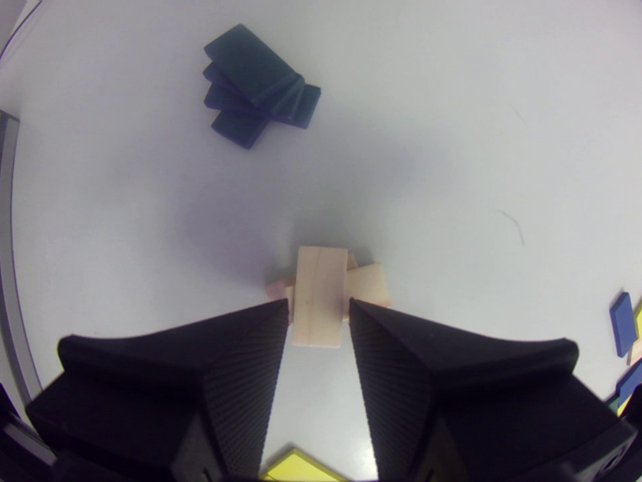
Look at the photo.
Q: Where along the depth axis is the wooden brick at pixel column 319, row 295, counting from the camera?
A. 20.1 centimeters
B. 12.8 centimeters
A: B. 12.8 centimeters
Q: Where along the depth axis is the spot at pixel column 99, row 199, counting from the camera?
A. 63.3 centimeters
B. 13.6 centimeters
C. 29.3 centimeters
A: B. 13.6 centimeters
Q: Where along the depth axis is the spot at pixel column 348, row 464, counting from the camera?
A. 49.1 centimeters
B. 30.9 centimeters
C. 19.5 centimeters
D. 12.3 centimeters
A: D. 12.3 centimeters
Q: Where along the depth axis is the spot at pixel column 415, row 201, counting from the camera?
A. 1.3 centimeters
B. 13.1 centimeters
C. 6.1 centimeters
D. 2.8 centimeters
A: B. 13.1 centimeters
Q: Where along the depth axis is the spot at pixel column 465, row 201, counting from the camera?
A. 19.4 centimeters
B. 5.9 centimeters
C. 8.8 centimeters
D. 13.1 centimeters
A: D. 13.1 centimeters
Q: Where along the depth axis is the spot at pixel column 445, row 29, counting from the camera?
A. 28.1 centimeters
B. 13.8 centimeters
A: B. 13.8 centimeters
